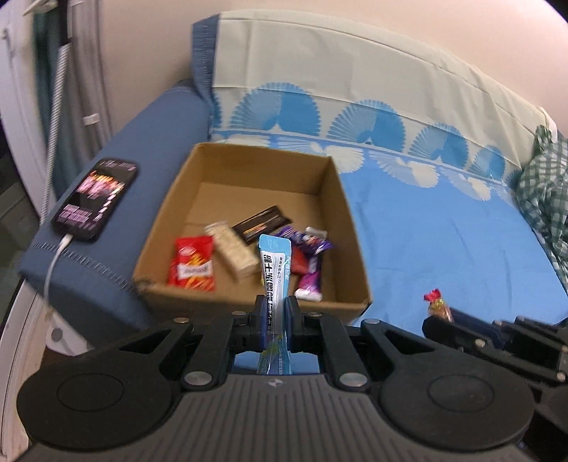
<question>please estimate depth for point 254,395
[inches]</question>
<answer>approx. 2.1 in</answer>
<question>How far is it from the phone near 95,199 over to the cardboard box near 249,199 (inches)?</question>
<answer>approx. 12.7 in</answer>
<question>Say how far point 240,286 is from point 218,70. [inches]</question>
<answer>approx. 24.2 in</answer>
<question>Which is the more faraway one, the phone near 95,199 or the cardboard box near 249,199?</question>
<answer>the cardboard box</answer>
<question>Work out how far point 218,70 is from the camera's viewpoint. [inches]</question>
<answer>approx. 25.1 in</answer>
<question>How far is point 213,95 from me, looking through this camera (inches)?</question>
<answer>approx. 26.6 in</answer>
